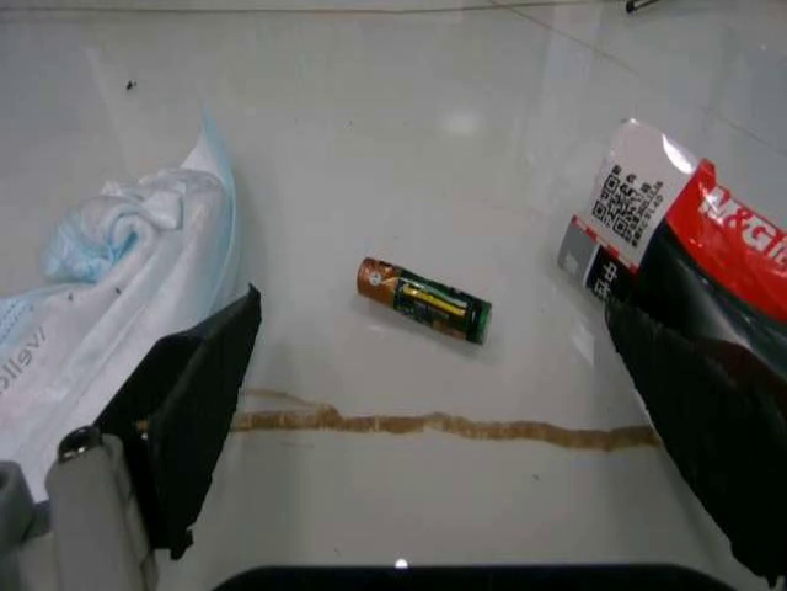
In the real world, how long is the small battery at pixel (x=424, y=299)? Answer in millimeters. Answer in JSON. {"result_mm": 42}
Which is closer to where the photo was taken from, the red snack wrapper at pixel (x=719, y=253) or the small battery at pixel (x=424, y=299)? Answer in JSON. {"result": "red snack wrapper"}
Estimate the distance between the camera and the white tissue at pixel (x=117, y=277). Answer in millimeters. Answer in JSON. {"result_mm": 127}
